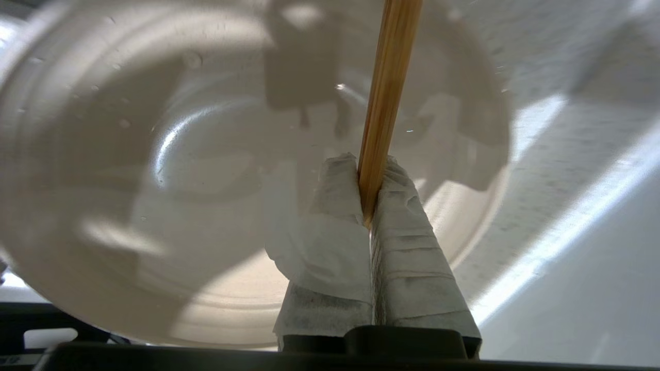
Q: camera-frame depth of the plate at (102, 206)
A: roughly 14.2 cm
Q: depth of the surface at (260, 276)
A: roughly 18.6 cm
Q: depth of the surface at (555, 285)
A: roughly 17.1 cm
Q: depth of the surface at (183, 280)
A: roughly 17.4 cm
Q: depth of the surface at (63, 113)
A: roughly 11.7 cm
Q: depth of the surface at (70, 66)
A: roughly 11.0 cm
